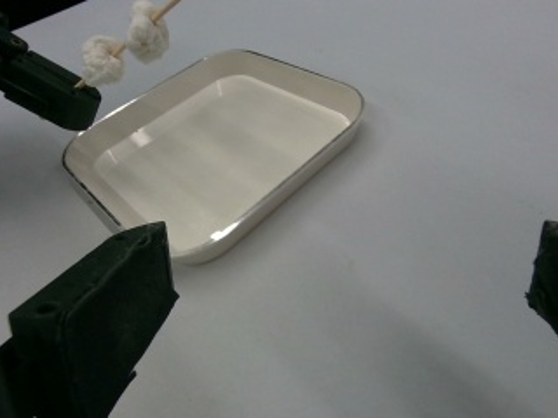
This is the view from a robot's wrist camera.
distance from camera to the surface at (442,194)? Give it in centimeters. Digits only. 18.2
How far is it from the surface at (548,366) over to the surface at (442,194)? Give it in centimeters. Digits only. 8.7
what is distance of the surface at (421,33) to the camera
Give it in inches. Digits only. 11.3
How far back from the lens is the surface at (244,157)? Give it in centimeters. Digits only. 23.0
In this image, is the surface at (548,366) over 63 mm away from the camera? Yes.
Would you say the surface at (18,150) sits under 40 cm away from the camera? Yes.
